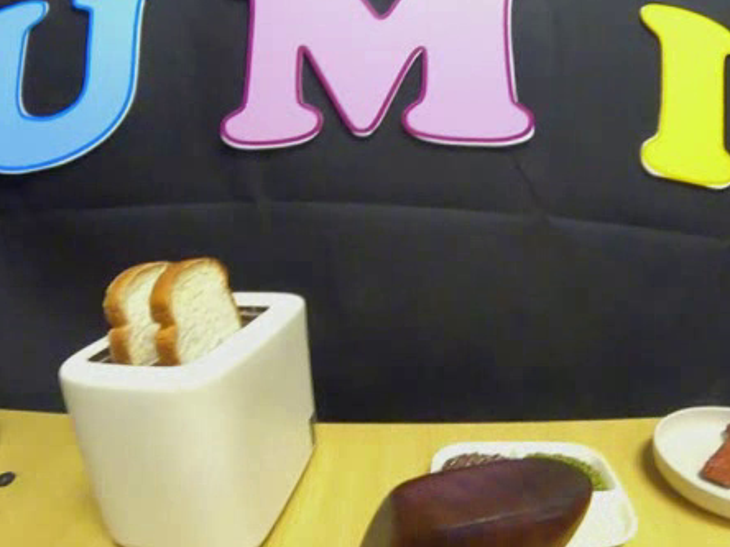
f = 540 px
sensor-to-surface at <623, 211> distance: 59 cm
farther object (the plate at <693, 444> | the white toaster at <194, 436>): the plate
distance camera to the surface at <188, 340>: 32 cm
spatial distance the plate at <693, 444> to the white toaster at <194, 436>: 46 cm
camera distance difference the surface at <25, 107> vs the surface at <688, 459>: 14 cm
